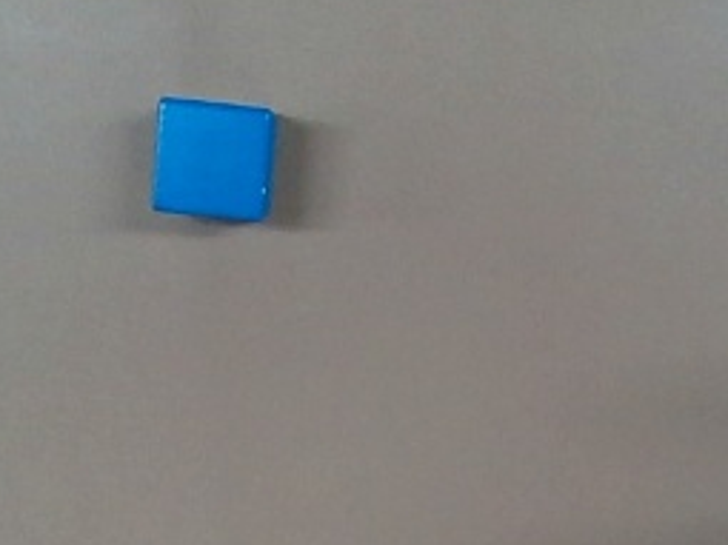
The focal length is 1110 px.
depth reading for the blue block @ (215, 146): 48 cm
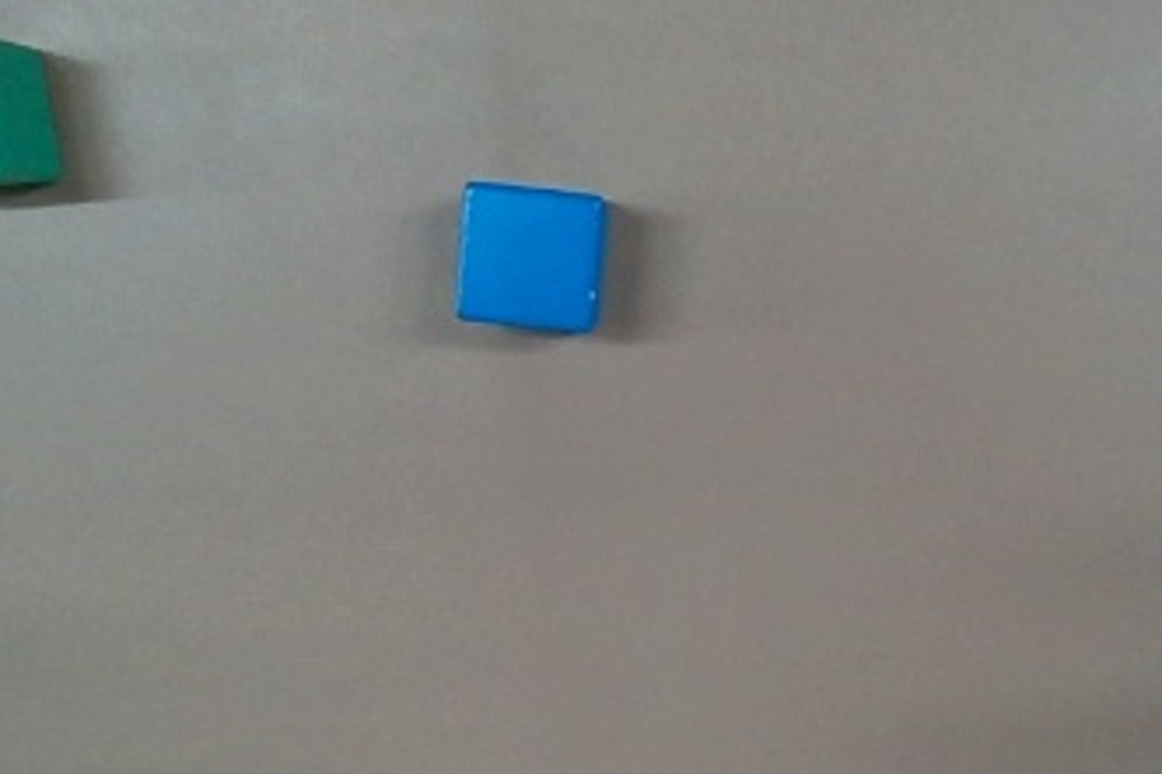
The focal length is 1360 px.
depth reading for the blue block @ (530, 243): 49 cm
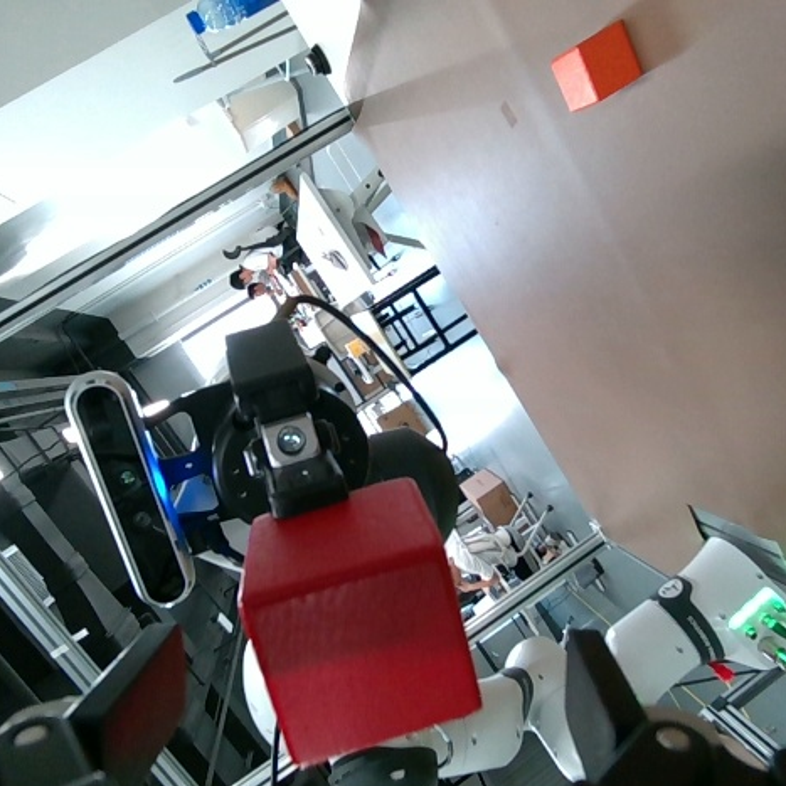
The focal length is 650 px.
depth reading for the red block @ (350, 618): 17 cm
